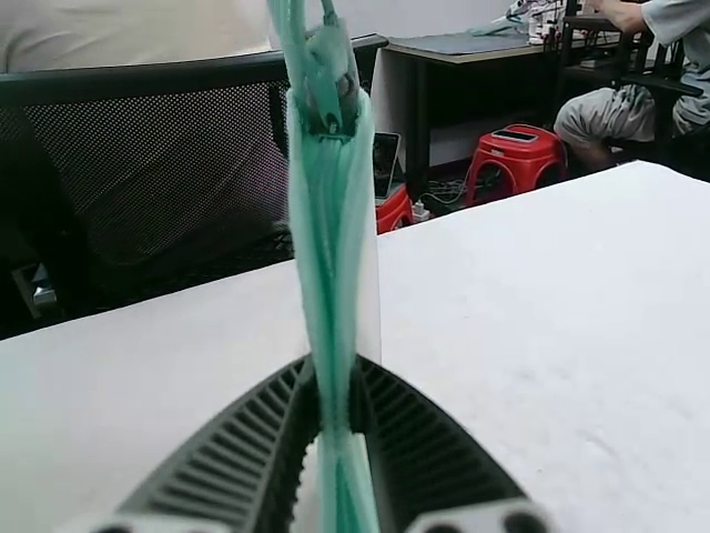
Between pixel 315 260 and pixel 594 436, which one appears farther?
pixel 594 436

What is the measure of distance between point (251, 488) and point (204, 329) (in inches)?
13.57

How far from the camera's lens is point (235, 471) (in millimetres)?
94

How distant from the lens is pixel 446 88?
2316mm

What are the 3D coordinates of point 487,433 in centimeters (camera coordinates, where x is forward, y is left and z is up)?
(31.3, -8.0, -10.3)

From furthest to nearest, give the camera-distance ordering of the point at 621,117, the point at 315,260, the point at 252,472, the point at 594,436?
the point at 621,117 → the point at 594,436 → the point at 315,260 → the point at 252,472

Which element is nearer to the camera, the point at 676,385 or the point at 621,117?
the point at 676,385

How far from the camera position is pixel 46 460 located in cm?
32.5

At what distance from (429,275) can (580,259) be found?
0.140m

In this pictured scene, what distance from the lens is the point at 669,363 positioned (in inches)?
13.94

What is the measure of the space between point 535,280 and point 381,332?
0.472ft

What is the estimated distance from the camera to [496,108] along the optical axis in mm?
2429

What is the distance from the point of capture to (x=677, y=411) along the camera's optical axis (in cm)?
32.0

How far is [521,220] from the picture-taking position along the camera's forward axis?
518 mm

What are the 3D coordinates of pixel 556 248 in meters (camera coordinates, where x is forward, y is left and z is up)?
(0.474, -0.187, 0.018)

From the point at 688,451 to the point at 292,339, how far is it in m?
0.269

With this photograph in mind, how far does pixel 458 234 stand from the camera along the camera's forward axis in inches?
19.64
